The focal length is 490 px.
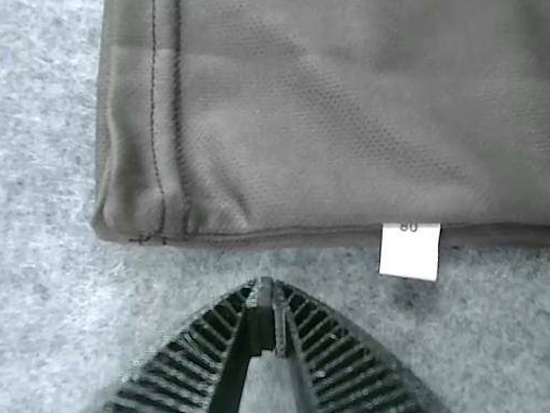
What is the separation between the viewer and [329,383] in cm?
8.9

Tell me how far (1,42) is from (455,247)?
0.474ft

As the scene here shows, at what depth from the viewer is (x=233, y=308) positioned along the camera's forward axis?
0.116 metres

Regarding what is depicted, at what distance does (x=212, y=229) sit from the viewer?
129 mm

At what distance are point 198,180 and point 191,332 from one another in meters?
0.042

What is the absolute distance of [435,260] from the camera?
4.79 inches

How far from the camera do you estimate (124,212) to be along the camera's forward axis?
0.401 ft

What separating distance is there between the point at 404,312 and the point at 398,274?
1.9cm

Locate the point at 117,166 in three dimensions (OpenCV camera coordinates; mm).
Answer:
(-40, -10, 127)

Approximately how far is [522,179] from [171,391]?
0.105 meters

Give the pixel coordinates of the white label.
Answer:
(409, 250)

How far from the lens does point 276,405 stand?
13.3cm

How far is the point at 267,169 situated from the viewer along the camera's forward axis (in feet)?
0.440

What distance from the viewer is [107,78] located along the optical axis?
13.9 cm

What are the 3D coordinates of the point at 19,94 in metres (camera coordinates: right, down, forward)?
(-0.074, -0.033, 0.147)
